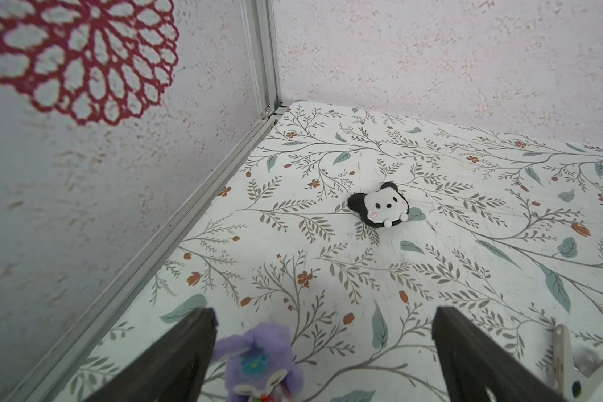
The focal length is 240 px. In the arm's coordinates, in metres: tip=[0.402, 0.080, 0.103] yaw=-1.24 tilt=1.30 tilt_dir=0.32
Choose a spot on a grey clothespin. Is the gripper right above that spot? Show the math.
Grey clothespin: pixel (575, 386)
Spot straight below the gripper: (327, 379)
Error right in the picture ≈ 0.165 m
Error up in the picture ≈ -0.003 m
Picture right, in the arm's axes = (cos(yaw), sin(yaw)) = (cos(-1.24), sin(-1.24)) = (0.325, -0.946)
Picture up, in the arm's axes = (-sin(yaw), cos(yaw)) = (0.946, 0.325)
Move = error right × picture right + error up × picture up = 0.165 × (0.325, -0.946) + (-0.003) × (0.946, 0.325) = (0.051, -0.157) m
Goal = tip + move = (0.402, 0.080) + (0.051, -0.157) = (0.453, -0.077) m
Distance to move = √(0.051² + (-0.157)²) = 0.165 m
Lined up (within 0.02 m)? 0.165 ≥ 0.02, so no
